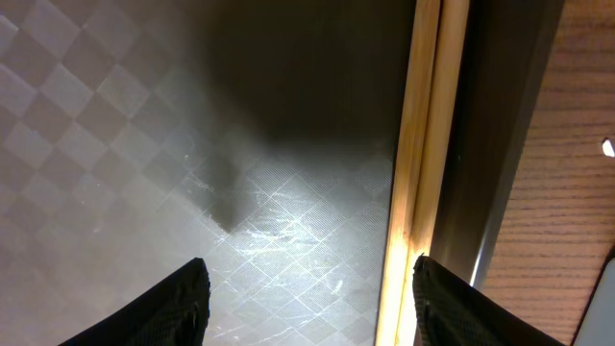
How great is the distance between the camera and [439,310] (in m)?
0.08

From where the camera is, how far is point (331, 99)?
97mm

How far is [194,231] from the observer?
4.52 inches

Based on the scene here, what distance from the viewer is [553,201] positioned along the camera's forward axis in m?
0.11

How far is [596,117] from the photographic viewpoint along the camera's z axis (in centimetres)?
9.8

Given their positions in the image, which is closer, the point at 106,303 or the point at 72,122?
the point at 72,122

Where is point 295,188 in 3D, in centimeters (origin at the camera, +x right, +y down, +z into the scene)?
(-0.3, 0.6, 10.8)

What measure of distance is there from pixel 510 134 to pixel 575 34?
35mm

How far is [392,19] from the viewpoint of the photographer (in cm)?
8.9

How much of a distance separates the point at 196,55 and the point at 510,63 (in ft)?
0.30

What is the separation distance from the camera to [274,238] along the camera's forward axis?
4.54 inches

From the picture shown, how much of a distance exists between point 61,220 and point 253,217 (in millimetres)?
72

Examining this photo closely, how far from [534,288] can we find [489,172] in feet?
0.22

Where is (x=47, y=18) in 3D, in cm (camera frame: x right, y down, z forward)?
(-7.5, -4.4, 9.0)

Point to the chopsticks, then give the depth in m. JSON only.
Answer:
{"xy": [422, 144], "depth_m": 0.097}

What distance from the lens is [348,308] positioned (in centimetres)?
12.7

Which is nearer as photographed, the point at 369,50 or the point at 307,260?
the point at 369,50
